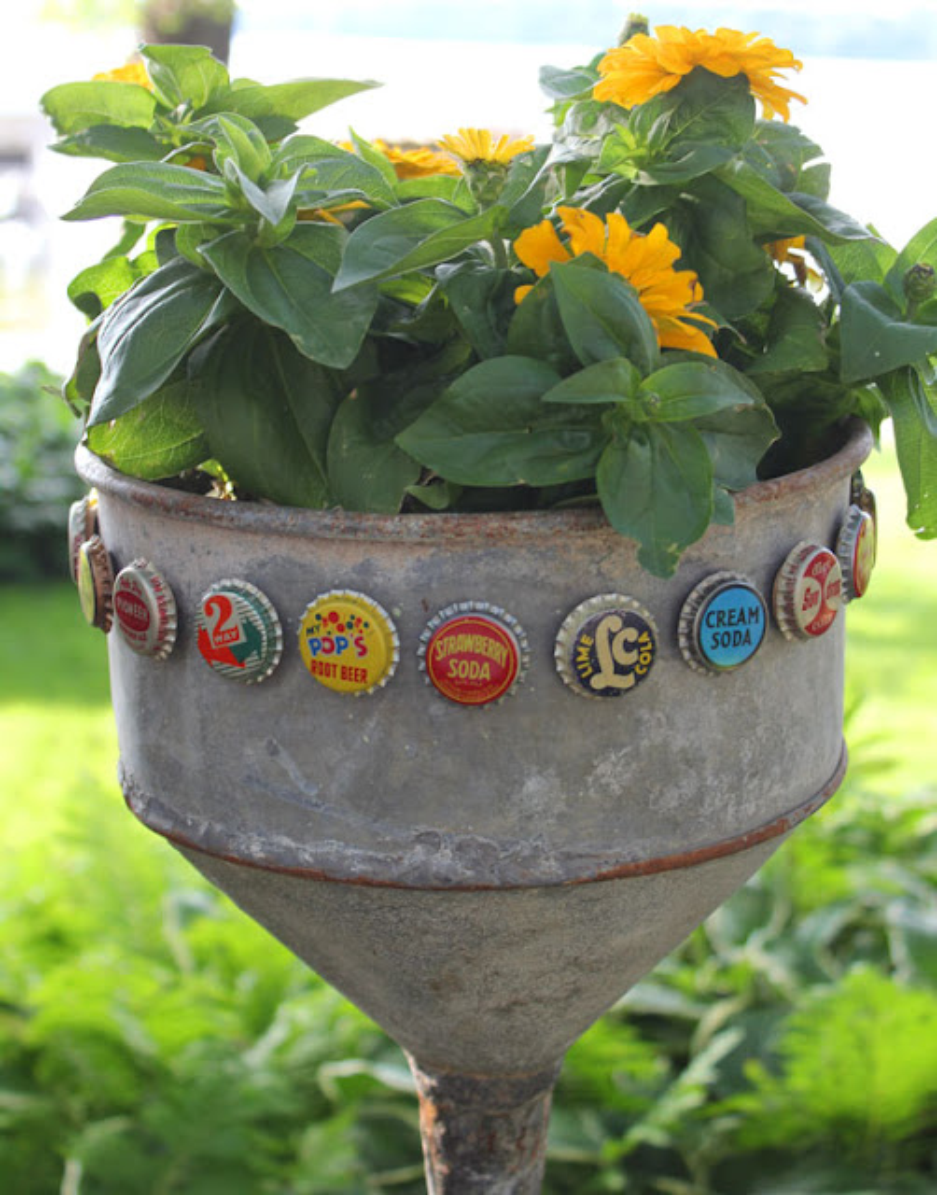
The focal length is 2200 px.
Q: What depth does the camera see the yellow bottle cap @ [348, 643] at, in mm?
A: around 653 mm
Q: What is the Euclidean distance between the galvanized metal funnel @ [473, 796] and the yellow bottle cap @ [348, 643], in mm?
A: around 60 mm
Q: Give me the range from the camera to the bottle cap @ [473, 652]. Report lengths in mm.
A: around 647 mm
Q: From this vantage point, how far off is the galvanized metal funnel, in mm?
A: around 663 mm
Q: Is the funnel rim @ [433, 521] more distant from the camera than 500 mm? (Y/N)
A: Y
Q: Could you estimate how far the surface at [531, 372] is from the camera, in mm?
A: around 649 mm
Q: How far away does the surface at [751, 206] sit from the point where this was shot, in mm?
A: around 686 mm
